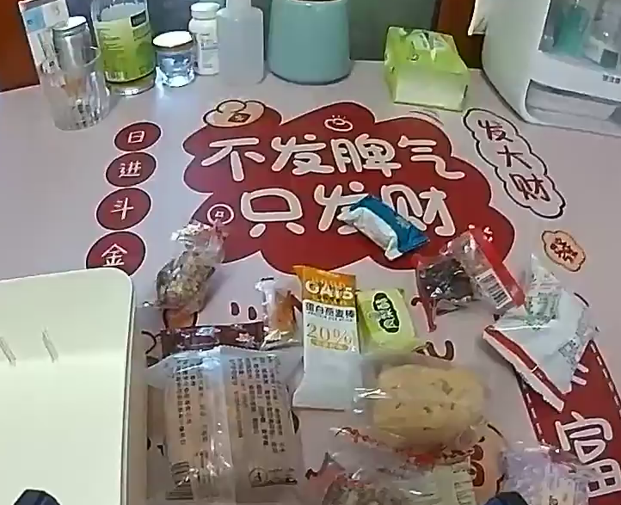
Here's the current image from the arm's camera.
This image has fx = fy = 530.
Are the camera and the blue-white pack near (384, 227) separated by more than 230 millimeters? Yes
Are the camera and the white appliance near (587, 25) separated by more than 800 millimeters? No
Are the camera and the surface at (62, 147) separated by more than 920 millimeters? No
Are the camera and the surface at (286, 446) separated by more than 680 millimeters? No
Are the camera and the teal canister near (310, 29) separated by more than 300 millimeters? Yes
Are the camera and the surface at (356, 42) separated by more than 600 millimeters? Yes
